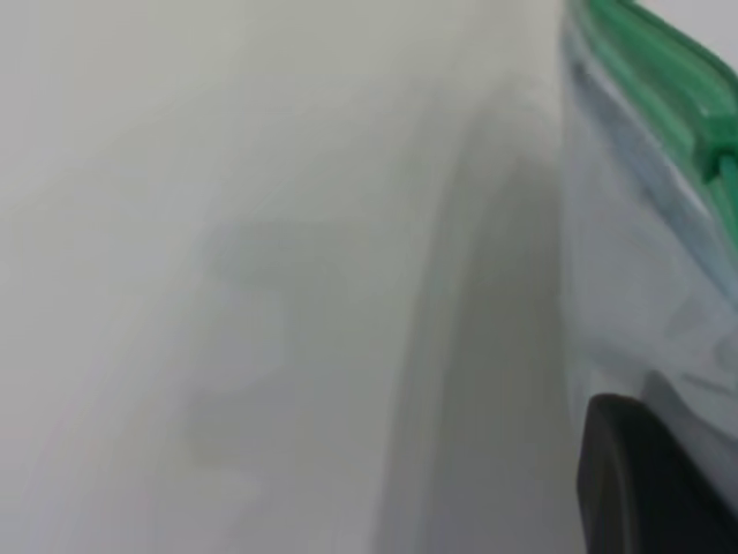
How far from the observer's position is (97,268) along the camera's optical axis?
12.45 inches

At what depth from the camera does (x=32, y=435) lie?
27.7 cm

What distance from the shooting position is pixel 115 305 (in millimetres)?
309

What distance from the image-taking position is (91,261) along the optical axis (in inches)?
12.49

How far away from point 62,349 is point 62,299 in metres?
0.02

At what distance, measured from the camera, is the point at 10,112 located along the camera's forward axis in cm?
35.0

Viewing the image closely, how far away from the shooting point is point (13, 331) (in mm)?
296

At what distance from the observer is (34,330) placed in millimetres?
298

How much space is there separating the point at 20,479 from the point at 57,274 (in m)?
0.09

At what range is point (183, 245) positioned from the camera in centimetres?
32.9

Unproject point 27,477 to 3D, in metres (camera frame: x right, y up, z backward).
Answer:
(-0.132, -0.072, -0.269)

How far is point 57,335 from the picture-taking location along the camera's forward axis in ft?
0.98

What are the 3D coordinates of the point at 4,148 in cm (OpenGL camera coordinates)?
(-17.8, 6.5, -34.0)

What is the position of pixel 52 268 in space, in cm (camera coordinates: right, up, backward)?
(-14.2, 0.8, -31.3)
